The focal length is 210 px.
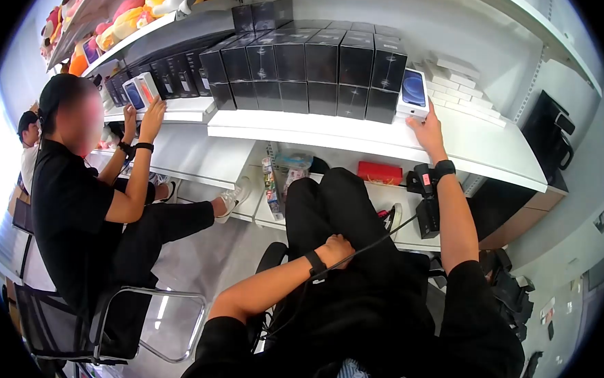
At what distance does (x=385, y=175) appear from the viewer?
3.693 ft

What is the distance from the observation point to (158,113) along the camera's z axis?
1.964ft

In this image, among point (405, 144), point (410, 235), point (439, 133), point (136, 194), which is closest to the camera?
point (439, 133)

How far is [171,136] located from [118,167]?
487mm

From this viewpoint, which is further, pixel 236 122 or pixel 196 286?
pixel 196 286

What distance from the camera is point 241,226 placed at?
3.892ft

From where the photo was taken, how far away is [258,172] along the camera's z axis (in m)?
1.239

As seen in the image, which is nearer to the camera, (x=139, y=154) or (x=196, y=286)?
(x=139, y=154)

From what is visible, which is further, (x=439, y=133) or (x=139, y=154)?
(x=139, y=154)

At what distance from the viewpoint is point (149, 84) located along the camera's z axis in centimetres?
56.7

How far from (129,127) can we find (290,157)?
88.7 centimetres

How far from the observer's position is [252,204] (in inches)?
44.63

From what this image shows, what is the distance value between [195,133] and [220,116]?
0.585 meters

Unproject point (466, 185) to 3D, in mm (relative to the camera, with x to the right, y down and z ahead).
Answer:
(1069, -15, 1055)

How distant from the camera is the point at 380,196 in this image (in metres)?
1.177

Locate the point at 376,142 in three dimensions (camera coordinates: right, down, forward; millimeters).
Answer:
(181, -111, 481)

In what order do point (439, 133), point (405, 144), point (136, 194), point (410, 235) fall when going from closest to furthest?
point (439, 133), point (405, 144), point (136, 194), point (410, 235)

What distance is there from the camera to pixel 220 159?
91.4cm

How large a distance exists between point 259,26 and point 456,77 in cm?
65.4

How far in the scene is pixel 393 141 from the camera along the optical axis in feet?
1.562

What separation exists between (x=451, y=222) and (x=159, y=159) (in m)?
1.298

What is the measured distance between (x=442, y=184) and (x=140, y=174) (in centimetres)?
85.7

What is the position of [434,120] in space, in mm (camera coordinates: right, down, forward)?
(324, -165, 420)
